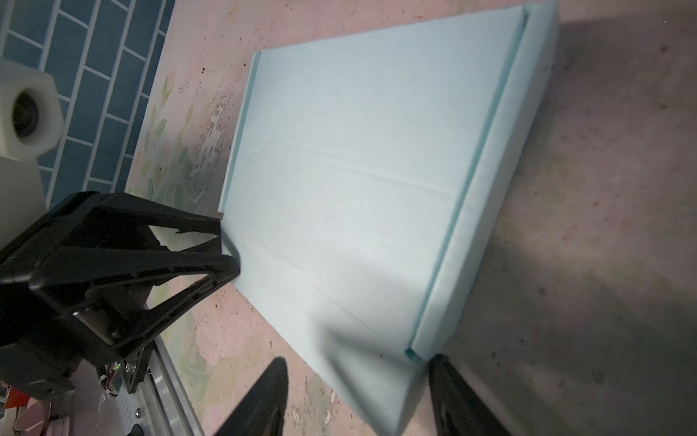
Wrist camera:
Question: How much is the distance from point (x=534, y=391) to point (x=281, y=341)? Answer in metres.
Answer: 0.145 m

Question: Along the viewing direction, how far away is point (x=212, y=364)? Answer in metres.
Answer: 0.222 m

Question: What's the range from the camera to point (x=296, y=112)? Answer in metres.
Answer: 0.129 m

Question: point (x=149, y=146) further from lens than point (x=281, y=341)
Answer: yep

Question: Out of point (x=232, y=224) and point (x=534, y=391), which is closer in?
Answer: point (x=534, y=391)

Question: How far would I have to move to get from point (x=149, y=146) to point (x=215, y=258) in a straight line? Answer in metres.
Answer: 0.430 m

